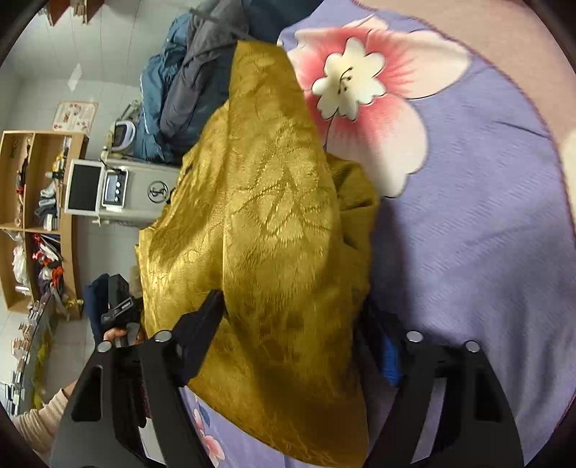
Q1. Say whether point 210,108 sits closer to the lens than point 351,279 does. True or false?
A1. false

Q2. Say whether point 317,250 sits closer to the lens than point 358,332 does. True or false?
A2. true

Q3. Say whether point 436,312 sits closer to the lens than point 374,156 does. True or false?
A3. true

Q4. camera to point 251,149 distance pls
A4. about 85 mm

